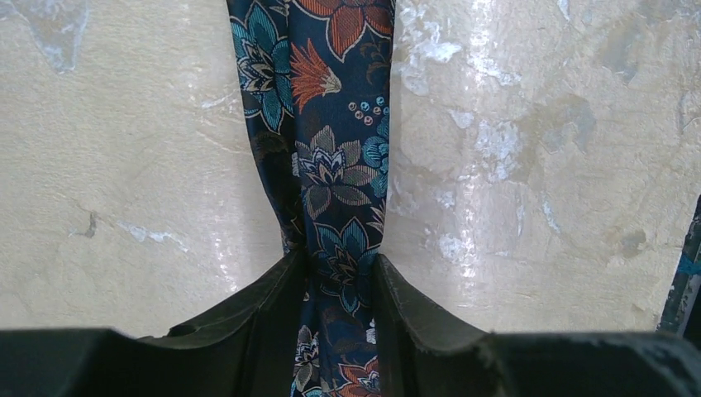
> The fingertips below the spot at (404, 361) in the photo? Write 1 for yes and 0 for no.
0
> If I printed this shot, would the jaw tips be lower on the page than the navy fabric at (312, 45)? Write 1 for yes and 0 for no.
1
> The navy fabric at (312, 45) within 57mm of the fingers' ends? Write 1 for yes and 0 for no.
0
